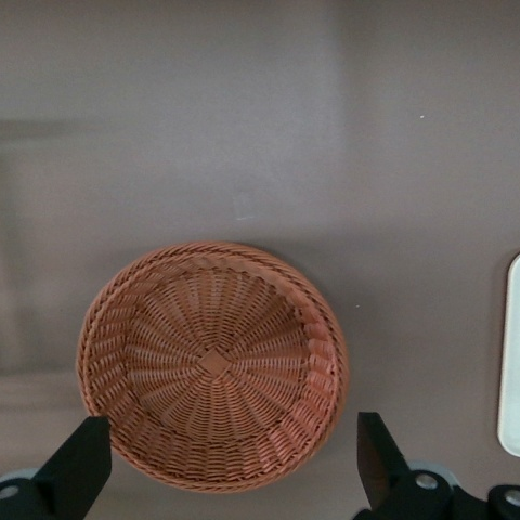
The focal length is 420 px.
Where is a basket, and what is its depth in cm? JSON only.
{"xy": [211, 362], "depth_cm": 50.8}
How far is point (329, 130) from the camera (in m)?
0.463
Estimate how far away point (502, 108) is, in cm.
45.5
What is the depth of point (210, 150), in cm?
46.9
